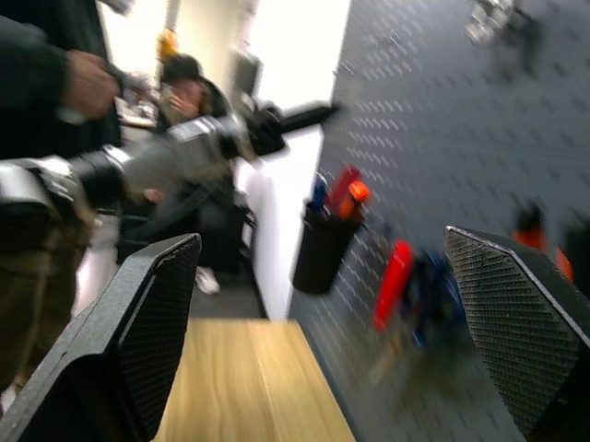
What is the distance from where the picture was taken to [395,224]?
17.78 inches

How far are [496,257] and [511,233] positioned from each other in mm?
248

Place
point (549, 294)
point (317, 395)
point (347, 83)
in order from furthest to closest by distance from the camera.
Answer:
1. point (347, 83)
2. point (317, 395)
3. point (549, 294)

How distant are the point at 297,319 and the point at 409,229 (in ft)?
1.428

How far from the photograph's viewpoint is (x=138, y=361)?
0.065 meters

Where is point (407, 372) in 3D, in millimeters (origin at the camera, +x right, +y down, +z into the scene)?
(127, 170, 397)

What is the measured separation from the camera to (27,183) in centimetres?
34.5

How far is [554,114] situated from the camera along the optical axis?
0.267 m

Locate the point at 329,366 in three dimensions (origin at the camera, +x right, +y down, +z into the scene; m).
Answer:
(0.064, 0.245, 0.597)

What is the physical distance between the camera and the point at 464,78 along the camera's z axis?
1.190 ft

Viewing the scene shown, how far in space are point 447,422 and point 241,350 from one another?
0.371m

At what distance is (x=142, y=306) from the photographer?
0.219 feet

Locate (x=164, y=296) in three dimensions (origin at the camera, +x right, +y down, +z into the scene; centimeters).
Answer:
(-2.6, 1.7, 7.6)

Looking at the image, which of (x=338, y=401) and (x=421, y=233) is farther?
(x=338, y=401)

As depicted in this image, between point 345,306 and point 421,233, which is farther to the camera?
point 345,306

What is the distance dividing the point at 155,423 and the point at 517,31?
1.235 feet

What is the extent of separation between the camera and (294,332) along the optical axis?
70.1cm

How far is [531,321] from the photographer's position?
2.76 inches

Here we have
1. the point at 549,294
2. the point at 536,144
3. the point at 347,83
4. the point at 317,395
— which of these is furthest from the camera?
the point at 347,83

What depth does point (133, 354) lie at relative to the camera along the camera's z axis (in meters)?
0.063

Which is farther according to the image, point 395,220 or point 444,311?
point 395,220

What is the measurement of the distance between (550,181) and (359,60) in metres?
0.419
